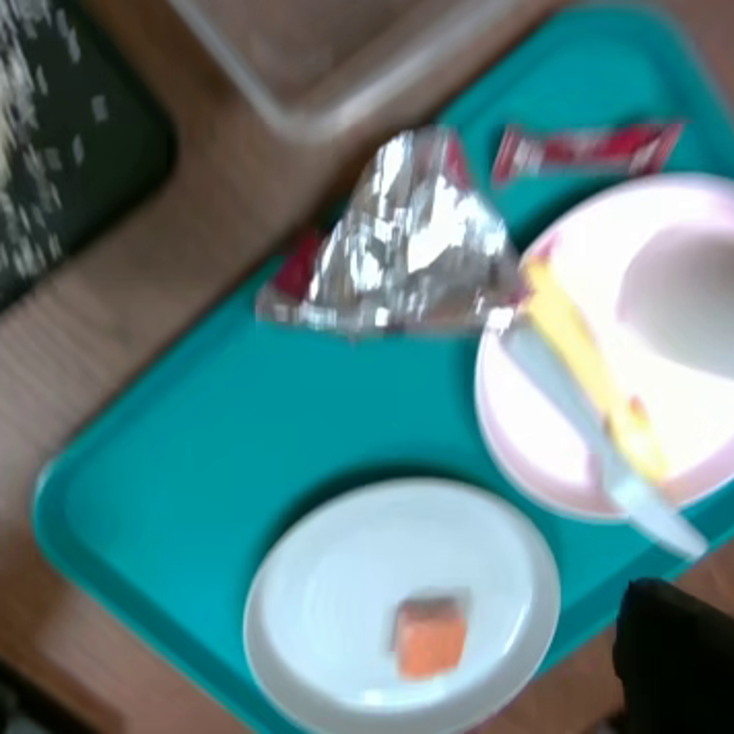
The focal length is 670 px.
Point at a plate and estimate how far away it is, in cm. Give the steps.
Location: (419, 537)
Opposite edges: (246, 606), (559, 606)
Size in pixels = 559 − 246 = 313 px
True size ≈ 18.5 cm
Distance = focal length × true size / size in pixels = 670 × 18.5 / 313 = 39.6 cm
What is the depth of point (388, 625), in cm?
40.8
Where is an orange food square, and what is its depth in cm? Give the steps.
Location: (429, 621)
Opposite edges: (431, 601), (431, 675)
Size in pixels = 675 − 601 = 74 px
True size ≈ 4.2 cm
Distance = focal length × true size / size in pixels = 670 × 4.2 / 74 = 38.0 cm
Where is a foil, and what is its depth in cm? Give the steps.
Location: (411, 271)
Opposite edges: (382, 147), (389, 330)
Size in pixels = √((389 − 382)² + (330 − 147)²) = 183 px
True size ≈ 8.2 cm
Distance = focal length × true size / size in pixels = 670 × 8.2 / 183 = 30.0 cm
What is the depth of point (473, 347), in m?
0.359
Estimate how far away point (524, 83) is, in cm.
32.0
